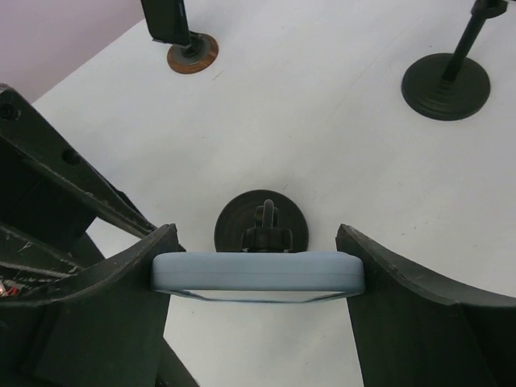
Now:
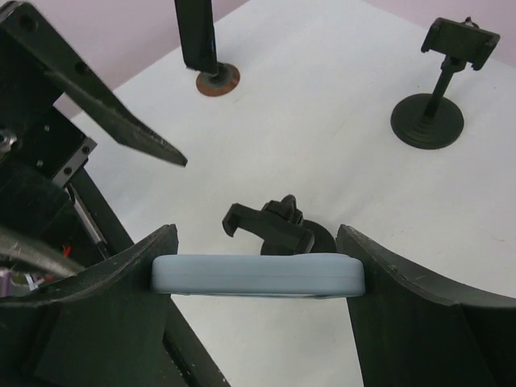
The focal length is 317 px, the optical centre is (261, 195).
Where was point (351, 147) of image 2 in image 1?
[355, 124]
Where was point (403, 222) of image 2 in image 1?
[425, 212]
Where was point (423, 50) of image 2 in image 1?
out of view
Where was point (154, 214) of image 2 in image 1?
hidden
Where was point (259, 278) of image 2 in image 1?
moved
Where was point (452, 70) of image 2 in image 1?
[486, 16]
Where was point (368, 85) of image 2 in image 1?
[371, 48]
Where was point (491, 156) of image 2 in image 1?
out of view
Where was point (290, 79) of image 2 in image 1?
[278, 47]
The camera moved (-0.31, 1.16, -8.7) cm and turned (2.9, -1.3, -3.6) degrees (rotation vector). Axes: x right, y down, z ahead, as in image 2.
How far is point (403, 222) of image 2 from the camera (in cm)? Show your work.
Match in image 1: (425, 212)
Lens distortion: small
With the camera's turn undone = (425, 212) rotated by (-2.9, 1.3, 3.6) degrees = (433, 239)
Shift in x = 433 − 403 = 30 px
Pixels from centre = 433 − 261 = 172 px
Depth = (focal length × move right − pixels from centre × move ahead) / shift = (317 × (-0.31) − 172 × (-8.7)) / 30 = (-98.27 − (-1496.4)) / 30 = 1398.13 / 30 = 46.6 cm
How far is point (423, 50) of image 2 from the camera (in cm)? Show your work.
Match in image 1: out of view, so can't triangulate
Depth ≈ 38.7 cm
